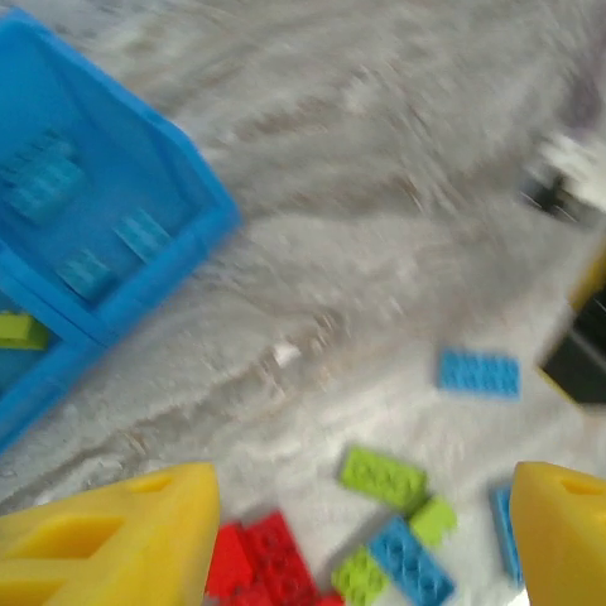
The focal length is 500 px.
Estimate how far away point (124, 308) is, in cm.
37.8
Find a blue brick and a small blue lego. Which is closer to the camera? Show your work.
Blue brick: at (397, 549), depth ≈ 35.2 cm
Small blue lego: at (467, 371), depth ≈ 40.2 cm
Comparison: 35.2 < 40.2
Closer to the camera: blue brick
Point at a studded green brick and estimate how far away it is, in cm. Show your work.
Location: (374, 474)
Edge pixels: (344, 465), (425, 496)
Apparent span = sqrt((425 - 344)^2 + (496 - 465)^2) = 87 px
Real span ≈ 6.5 cm
Distance = focal length * real span / apparent span = 500 * 6.5 / 87 = 37.4 cm
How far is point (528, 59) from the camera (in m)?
0.550
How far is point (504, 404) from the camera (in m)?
0.411
